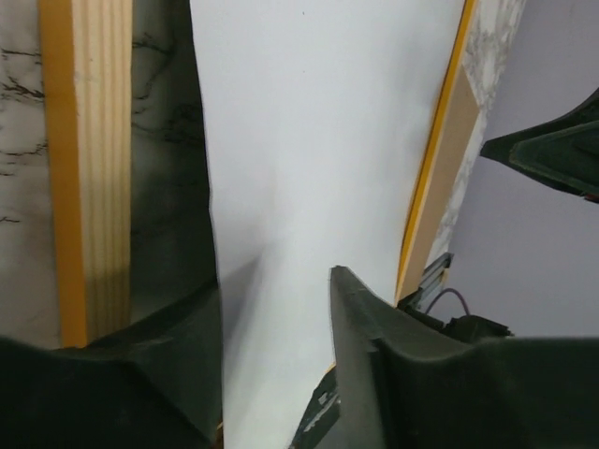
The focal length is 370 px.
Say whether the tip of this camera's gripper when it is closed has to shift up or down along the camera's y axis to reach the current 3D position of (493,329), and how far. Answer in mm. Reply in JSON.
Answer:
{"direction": "down", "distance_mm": 119}

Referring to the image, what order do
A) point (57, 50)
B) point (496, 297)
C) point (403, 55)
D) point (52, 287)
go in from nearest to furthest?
point (57, 50), point (52, 287), point (403, 55), point (496, 297)

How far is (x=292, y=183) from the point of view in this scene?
189mm

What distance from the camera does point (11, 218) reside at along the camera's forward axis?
0.104m

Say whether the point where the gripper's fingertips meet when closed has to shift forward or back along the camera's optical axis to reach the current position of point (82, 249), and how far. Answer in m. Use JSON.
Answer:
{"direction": "back", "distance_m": 0.043}

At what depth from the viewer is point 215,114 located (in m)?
0.139

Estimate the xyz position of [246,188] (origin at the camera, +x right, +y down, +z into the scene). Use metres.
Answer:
(-0.024, -0.018, 0.160)

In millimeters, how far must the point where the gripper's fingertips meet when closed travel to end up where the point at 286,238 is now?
50

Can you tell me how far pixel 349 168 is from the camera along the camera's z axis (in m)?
0.238

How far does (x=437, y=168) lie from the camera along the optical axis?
47.3 cm

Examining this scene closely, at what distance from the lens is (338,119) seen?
0.211 meters

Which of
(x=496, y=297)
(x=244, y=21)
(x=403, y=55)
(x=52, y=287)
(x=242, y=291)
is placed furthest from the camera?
(x=496, y=297)

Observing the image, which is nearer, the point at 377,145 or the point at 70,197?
the point at 70,197

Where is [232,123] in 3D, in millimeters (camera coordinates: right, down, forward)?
(-28, -42, 146)

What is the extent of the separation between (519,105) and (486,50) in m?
0.230

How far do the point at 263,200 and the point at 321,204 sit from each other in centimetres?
5.7

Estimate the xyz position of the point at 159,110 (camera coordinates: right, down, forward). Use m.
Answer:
(-0.051, -0.042, 0.131)

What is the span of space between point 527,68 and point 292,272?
2.275ft

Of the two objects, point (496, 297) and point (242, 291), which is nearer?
point (242, 291)

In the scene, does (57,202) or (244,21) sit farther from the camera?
(244,21)

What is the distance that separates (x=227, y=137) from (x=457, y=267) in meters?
0.765

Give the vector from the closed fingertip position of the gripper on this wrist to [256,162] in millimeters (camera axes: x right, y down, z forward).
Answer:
(-14, -48, 13)

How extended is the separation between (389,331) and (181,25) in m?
0.121

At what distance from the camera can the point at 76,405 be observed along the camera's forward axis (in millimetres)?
46

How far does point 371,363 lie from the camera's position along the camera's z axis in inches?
2.66

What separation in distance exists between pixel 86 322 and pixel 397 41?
0.794ft

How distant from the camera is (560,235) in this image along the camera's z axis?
0.687 m
